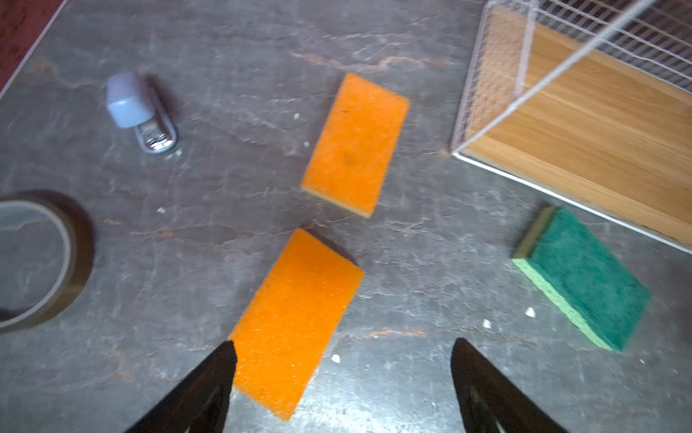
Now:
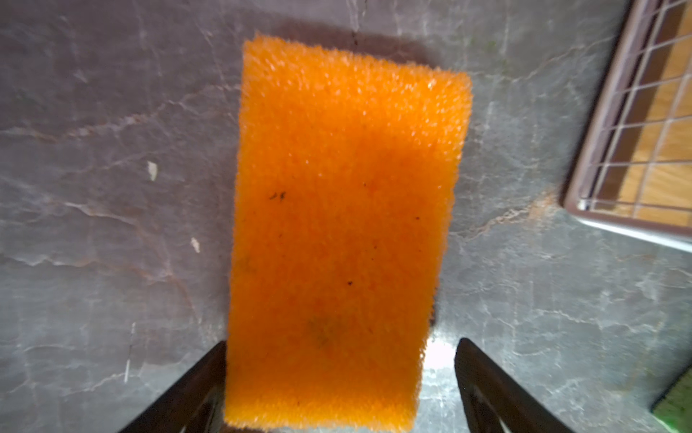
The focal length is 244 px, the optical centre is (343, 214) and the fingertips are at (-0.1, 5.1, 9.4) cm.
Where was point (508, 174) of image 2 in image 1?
[427, 138]
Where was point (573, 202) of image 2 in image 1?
[453, 149]
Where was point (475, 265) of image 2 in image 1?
[417, 170]
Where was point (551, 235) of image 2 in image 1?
[448, 164]
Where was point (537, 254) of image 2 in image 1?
[443, 171]
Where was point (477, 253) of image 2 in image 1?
[417, 166]
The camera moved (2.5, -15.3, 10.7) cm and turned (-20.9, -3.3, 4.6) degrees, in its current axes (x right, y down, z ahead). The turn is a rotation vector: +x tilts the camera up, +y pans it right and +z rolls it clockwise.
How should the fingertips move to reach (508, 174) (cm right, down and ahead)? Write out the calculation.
Match in image 1: (427, 138)
Lens distortion: small, but non-square pixels can throw off triangulation
Estimated depth ≈ 9.9 cm
Right of the camera = (x − centre x) × depth ÷ focal length = (508 − 343) × 9.9 ÷ 244 = 6.7 cm
Down from the camera = (y − centre y) × depth ÷ focal length = (174 − 214) × 9.9 ÷ 244 = -1.6 cm
Offset = (right, down, depth) − fingertips = (6.7, -1.6, 9.9) − (-0.1, 5.1, 9.4) = (6.8, -6.7, 0.5) cm
Between the fingers? no
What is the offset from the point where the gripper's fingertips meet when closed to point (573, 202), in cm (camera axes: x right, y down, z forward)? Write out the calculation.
Match in image 1: (453, 149)
Lens distortion: small
With the camera's turn undone = (453, 149) rotated by (20.9, 3.3, -4.6) degrees = (484, 21)
Disparity in y = 21 − 202 = -181 px
Pixels from centre = 21 − 214 = -193 px
Depth = (focal length × move down − pixels from centre × move ahead) ÷ disparity = (244 × (-15.3) − (-193) × 10.7) ÷ (-181) = (-3733.2 − (-2065.1)) ÷ (-181) = -1668.1 ÷ (-181) = 9.2 cm
Right of the camera = (x − centre x) × depth ÷ focal length = (573 − 343) × 9.2 ÷ 244 = 8.7 cm
Down from the camera = (y − centre y) × depth ÷ focal length = (202 − 214) × 9.2 ÷ 244 = -0.5 cm
Offset = (right, down, depth) − fingertips = (8.7, -0.5, 9.2) − (-0.1, 5.1, 9.4) = (8.8, -5.6, -0.2) cm
Between the fingers? no
